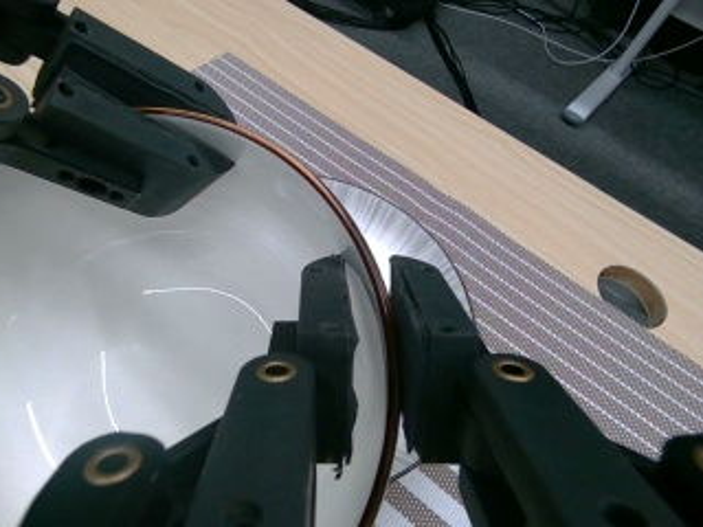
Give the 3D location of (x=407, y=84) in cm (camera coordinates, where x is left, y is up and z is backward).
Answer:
(-4.9, 15.8, -42.3)

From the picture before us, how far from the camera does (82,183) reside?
97 millimetres

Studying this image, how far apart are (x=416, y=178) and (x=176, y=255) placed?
0.809 feet

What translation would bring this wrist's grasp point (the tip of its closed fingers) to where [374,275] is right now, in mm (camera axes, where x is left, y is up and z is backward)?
(-2, 4, 26)

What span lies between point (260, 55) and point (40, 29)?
1.099 feet

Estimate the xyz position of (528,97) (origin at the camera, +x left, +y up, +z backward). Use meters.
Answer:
(-0.590, 0.556, -1.631)

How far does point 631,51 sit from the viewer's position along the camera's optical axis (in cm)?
167.9

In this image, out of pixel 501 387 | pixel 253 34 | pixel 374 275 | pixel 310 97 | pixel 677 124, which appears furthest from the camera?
pixel 677 124

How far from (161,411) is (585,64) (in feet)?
6.811

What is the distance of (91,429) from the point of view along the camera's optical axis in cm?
14.1

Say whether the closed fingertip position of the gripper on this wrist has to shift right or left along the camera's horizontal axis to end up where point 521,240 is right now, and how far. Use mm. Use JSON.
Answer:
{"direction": "right", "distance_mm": 118}

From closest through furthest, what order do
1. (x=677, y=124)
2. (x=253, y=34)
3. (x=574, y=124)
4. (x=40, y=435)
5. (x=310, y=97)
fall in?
(x=40, y=435) < (x=310, y=97) < (x=253, y=34) < (x=574, y=124) < (x=677, y=124)

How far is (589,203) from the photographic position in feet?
1.267

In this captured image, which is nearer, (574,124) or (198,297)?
(198,297)

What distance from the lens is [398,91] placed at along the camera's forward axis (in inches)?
16.34

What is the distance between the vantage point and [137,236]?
13.2 centimetres

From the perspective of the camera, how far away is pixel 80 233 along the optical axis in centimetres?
12.4

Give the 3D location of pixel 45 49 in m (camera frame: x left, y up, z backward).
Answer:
(0.064, 0.045, -0.096)

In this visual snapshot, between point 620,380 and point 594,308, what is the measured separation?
5.0 centimetres

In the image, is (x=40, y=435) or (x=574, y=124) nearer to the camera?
(x=40, y=435)

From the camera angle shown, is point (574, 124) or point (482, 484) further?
point (574, 124)

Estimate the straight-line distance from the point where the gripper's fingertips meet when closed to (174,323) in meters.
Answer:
0.073

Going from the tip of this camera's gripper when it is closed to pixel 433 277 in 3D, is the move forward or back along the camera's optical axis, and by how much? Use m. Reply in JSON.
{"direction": "back", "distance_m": 0.023}

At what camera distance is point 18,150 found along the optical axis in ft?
0.274

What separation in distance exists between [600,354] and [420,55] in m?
1.508

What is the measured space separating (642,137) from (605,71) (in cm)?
29.4

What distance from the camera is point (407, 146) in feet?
1.238
